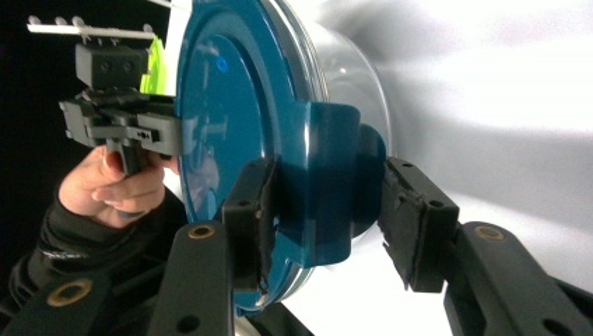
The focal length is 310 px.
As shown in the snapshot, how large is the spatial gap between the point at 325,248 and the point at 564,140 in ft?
0.290

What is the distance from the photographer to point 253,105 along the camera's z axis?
0.390ft

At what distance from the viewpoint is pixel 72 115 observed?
9.11 inches

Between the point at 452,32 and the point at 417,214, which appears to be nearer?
the point at 417,214

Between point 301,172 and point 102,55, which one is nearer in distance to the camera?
point 301,172

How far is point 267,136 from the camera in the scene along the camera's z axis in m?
0.110

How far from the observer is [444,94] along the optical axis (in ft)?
0.447

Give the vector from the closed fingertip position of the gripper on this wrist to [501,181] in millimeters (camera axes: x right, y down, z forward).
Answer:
(70, -1, 3)

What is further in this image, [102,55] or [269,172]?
[102,55]

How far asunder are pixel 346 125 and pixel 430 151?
0.224 feet

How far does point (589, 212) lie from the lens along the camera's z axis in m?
0.095

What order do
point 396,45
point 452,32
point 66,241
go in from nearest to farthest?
point 452,32
point 396,45
point 66,241

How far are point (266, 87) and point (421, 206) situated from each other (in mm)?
67

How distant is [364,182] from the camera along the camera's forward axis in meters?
0.104

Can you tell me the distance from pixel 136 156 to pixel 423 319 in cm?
24.9

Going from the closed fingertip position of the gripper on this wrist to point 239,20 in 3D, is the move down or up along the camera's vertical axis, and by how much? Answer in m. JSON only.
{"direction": "up", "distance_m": 0.067}

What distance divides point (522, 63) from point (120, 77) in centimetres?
27.9

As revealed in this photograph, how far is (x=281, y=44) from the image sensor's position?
9.6 cm

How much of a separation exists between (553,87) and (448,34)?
0.163ft

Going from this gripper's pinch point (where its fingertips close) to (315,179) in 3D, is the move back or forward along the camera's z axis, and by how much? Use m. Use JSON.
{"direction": "back", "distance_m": 0.024}

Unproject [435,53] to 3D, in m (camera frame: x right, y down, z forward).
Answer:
(0.065, -0.053, 0.141)

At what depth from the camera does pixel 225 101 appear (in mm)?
157

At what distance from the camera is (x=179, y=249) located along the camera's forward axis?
6.3cm

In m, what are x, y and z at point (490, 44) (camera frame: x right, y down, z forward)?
(0.079, -0.050, 0.122)

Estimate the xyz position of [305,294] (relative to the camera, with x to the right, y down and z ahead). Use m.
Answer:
(0.006, 0.084, 0.200)

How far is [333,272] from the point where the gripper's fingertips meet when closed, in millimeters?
90

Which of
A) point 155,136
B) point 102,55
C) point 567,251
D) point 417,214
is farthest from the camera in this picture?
point 102,55
